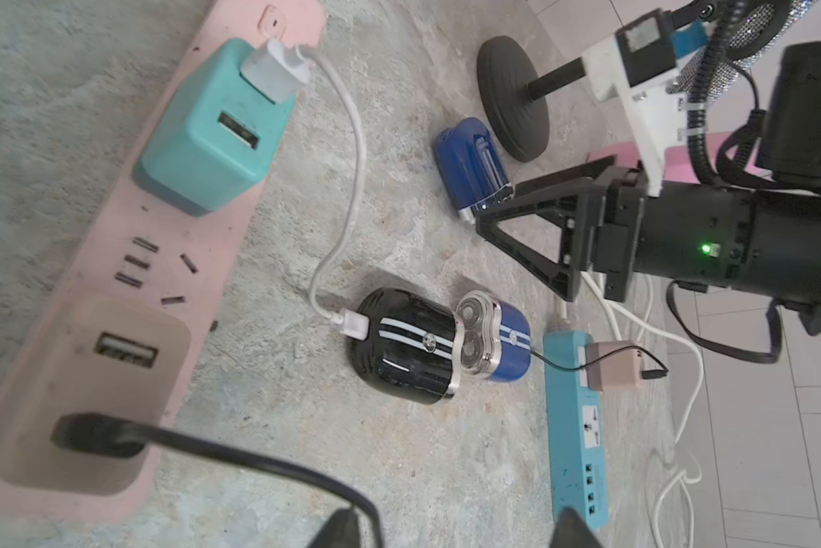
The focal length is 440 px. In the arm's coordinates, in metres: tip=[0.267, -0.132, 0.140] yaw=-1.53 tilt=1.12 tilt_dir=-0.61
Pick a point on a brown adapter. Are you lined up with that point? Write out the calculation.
Brown adapter: at (103, 378)
Going straight down, the gripper lands at: (191, 485)
Gap right in the image ≈ -0.048 m
Gap up in the image ≈ 0.030 m
Image right, in the arm's axes = (cos(yaw), sin(yaw)) = (cos(-1.53), sin(-1.53)) = (0.041, -0.999)
Image up, in the arm's axes = (-sin(yaw), cos(yaw)) = (0.999, 0.041)
Move = gap right × image right + gap up × image up = -0.048 × (0.041, -0.999) + 0.030 × (0.999, 0.041) = (0.028, 0.049) m
New position = tip + move = (0.267, -0.132) + (0.028, 0.049) = (0.295, -0.083) m
Distance to move = √(0.028² + 0.049²) = 0.056 m
Lined up (within 0.02 m)? 0.056 ≥ 0.02, so no
